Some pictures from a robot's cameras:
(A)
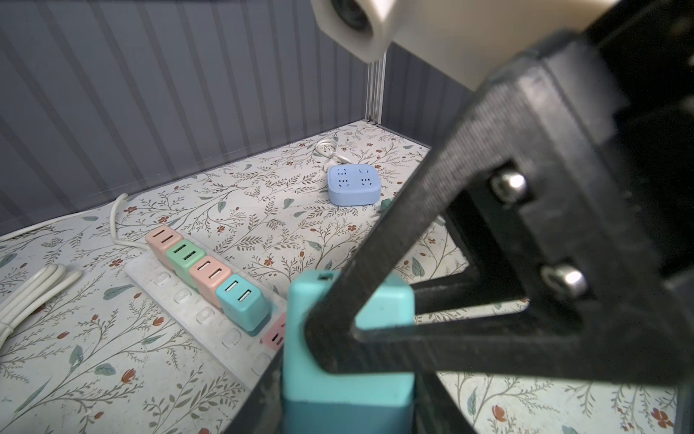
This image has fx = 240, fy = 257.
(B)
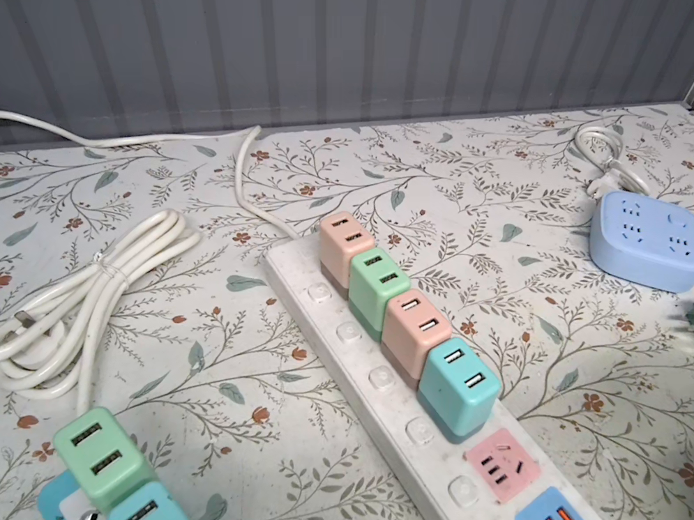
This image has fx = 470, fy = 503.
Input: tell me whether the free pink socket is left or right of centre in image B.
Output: right
